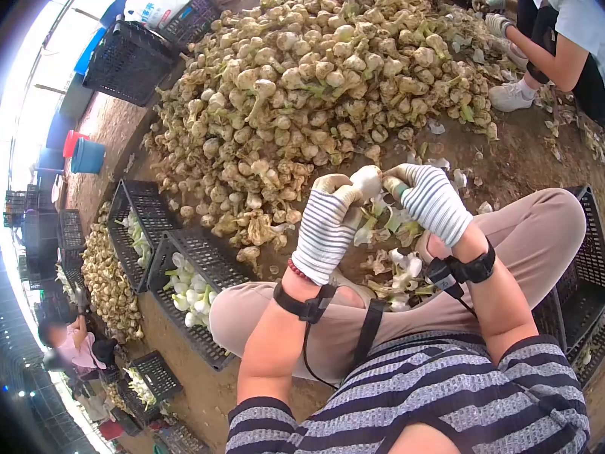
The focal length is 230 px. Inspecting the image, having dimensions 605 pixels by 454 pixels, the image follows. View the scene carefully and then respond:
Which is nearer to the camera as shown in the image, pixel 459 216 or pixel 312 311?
pixel 459 216

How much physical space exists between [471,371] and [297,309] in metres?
0.239

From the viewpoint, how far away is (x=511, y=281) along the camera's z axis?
21.5 centimetres

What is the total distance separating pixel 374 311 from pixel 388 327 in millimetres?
53

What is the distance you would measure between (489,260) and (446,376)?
0.149 metres

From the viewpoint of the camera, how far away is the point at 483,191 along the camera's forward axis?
560 mm

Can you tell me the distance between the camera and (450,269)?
25.3cm

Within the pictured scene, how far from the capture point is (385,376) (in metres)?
0.232

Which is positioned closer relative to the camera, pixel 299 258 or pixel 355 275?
pixel 299 258

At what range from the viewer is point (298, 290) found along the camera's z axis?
1.002 ft

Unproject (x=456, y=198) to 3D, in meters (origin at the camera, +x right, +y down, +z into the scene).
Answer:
(0.190, -0.036, 0.241)

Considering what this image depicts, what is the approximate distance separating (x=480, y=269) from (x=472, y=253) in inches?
0.98

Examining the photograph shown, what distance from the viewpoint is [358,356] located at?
0.358 metres

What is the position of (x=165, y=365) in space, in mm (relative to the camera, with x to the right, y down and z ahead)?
(-910, 881, 1104)

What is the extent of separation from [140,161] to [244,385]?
4.247 ft

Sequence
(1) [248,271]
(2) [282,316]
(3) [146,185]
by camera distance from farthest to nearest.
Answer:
(3) [146,185] > (1) [248,271] > (2) [282,316]

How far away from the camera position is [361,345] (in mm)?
365

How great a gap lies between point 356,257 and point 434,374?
0.520 meters

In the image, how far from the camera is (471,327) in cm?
29.8

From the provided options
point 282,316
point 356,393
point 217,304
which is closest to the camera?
point 356,393

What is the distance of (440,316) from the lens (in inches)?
13.18

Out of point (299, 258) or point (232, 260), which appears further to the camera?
point (232, 260)

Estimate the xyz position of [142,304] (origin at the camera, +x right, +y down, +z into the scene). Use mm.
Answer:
(-1020, 476, 1148)
